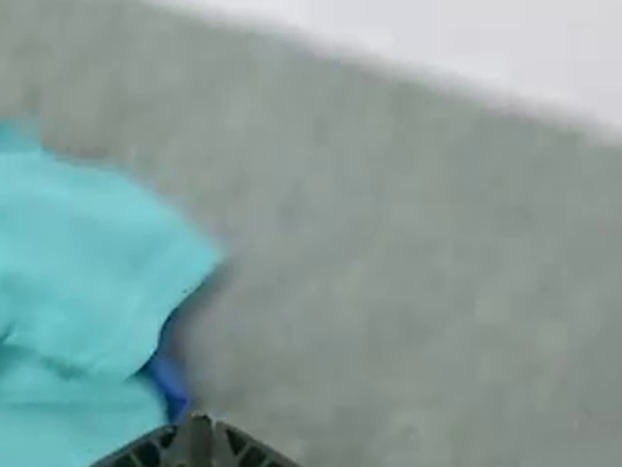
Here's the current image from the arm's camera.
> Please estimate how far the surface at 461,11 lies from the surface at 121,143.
0.227 m.
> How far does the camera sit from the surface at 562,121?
0.551 m.
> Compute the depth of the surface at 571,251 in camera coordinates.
0.474 m.
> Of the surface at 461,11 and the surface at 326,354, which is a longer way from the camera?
The surface at 461,11.
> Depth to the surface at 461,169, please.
0.487 m.
